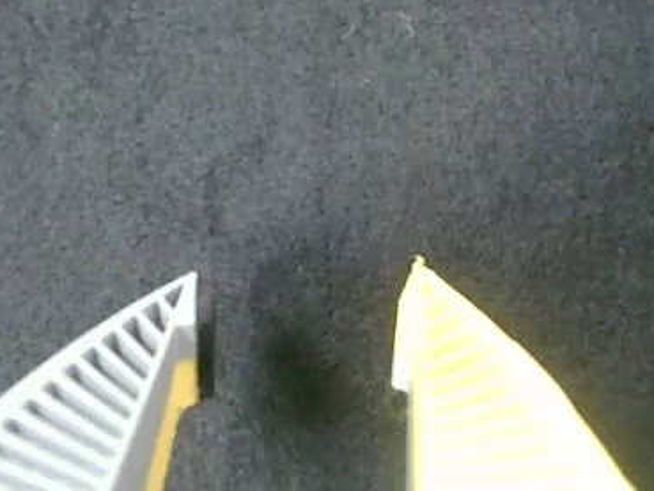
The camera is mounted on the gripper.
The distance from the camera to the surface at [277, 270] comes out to 140 mm.
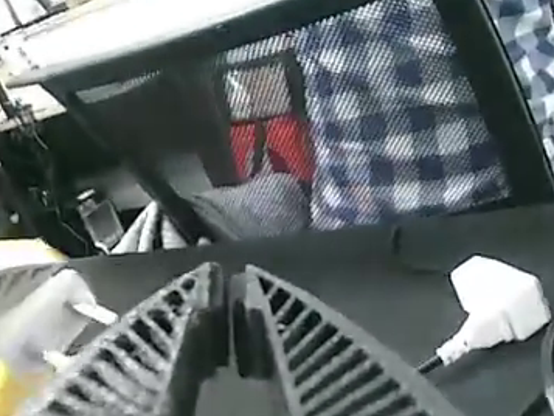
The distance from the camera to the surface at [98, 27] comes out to 1280 mm.
